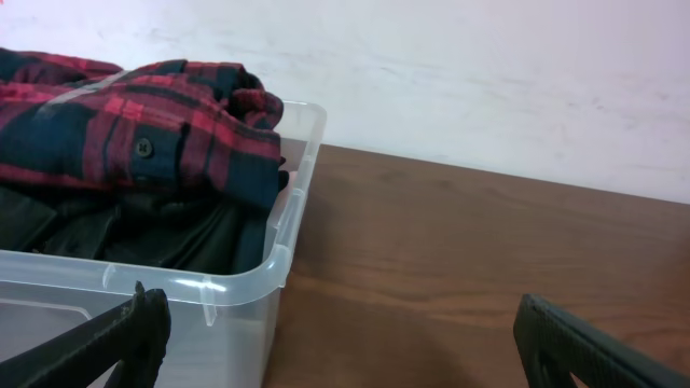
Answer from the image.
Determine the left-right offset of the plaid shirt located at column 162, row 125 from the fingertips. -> left 103 millimetres
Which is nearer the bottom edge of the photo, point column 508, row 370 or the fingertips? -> point column 508, row 370
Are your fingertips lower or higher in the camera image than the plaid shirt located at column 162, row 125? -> lower
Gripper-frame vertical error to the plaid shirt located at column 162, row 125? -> up 24 millimetres
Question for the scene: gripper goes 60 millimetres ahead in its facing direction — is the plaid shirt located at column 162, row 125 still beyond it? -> yes
